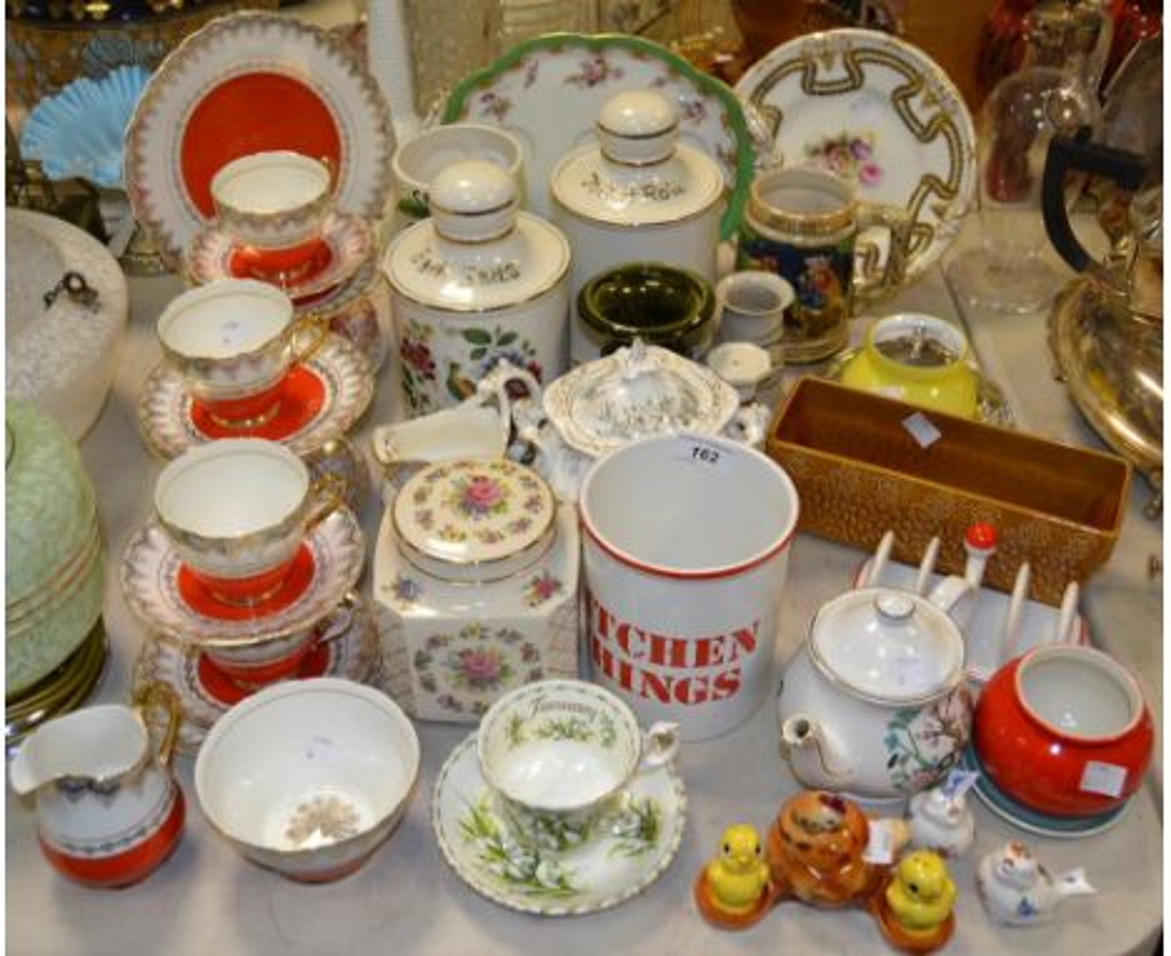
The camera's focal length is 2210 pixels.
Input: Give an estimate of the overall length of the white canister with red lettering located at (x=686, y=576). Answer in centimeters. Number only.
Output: 17.0
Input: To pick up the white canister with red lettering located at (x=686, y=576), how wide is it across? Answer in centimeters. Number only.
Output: 11.1
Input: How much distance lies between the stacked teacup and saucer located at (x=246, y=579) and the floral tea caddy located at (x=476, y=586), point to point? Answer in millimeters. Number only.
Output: 125
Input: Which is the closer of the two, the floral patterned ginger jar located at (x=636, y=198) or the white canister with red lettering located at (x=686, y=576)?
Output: white canister with red lettering
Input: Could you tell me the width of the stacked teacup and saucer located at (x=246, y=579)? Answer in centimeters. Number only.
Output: 13.1
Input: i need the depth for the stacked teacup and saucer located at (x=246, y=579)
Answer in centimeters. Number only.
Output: 119.8
